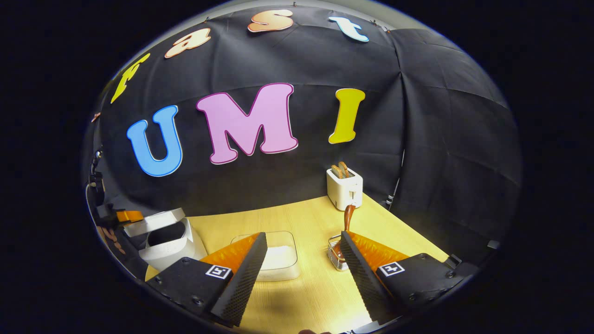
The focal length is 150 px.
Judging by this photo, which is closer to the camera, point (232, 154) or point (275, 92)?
point (275, 92)

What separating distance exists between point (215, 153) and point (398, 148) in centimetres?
88.7

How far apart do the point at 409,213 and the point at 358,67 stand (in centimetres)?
89.2

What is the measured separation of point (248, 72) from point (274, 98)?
0.504ft

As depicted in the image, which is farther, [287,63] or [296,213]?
[296,213]

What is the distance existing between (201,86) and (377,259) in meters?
0.645

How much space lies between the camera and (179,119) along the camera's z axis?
15.66 inches

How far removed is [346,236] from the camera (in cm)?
12.7

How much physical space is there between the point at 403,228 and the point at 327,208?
369mm

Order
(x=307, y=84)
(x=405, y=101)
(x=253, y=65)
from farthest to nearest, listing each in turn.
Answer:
(x=405, y=101)
(x=307, y=84)
(x=253, y=65)

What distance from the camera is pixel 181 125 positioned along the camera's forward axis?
1.362 ft

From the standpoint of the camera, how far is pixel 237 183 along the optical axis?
2.044 feet

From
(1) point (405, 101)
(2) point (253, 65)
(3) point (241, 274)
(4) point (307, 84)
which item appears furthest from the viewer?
(1) point (405, 101)

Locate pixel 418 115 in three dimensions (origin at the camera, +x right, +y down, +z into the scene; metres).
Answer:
(0.599, -0.315, 0.505)

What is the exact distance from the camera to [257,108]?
1.548 ft

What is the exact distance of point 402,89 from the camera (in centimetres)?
54.0

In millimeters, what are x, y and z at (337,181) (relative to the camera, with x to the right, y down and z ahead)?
(171, 48, 626)

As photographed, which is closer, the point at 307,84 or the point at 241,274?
the point at 241,274

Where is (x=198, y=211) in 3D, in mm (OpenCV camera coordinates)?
(-531, 240, 647)

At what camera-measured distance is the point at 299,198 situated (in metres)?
0.767

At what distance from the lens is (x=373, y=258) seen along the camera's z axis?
0.274 ft

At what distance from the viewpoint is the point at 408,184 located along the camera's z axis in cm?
63.9

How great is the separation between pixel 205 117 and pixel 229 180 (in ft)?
1.041
